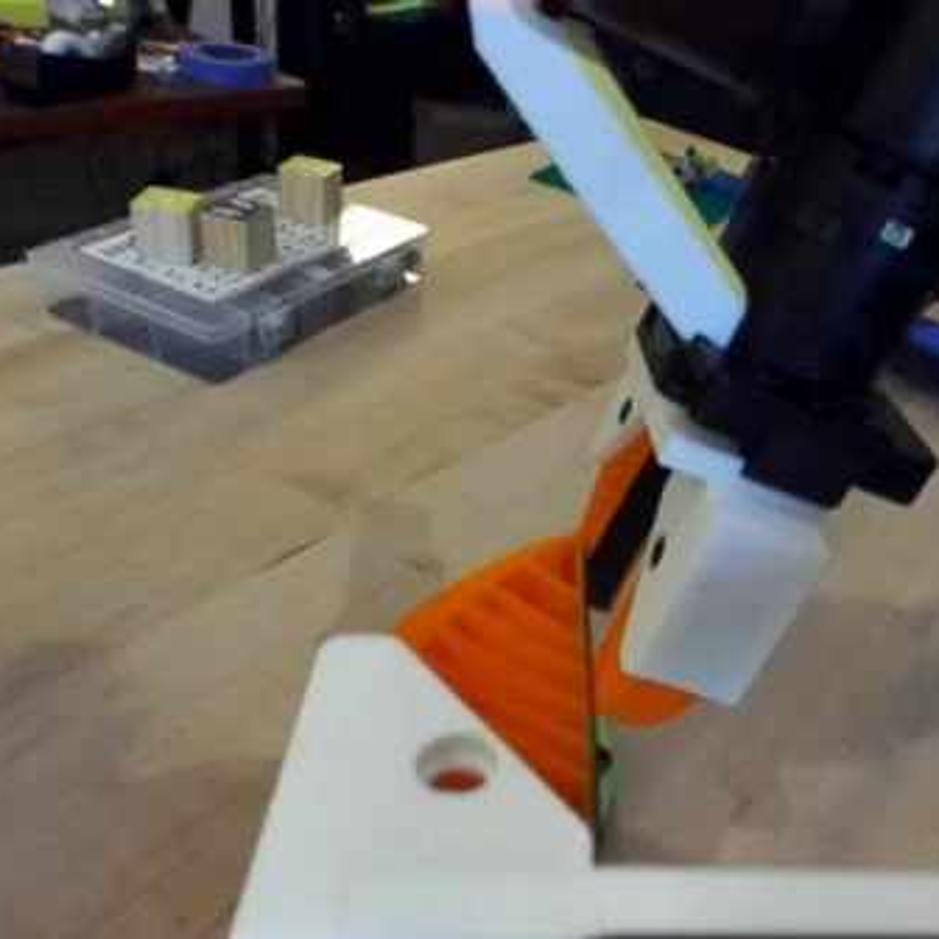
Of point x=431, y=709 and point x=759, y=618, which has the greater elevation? point x=431, y=709
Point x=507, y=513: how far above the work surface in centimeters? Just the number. 0.0
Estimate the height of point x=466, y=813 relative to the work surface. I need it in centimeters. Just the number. 21.5
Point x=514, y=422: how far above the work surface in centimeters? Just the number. 0.0
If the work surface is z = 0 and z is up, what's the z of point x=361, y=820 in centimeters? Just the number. 21.4
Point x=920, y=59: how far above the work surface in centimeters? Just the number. 24.3
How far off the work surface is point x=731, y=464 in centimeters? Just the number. 15.1
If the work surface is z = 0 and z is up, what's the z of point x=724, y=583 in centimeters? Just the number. 12.4
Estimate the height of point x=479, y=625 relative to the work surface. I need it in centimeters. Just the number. 20.6
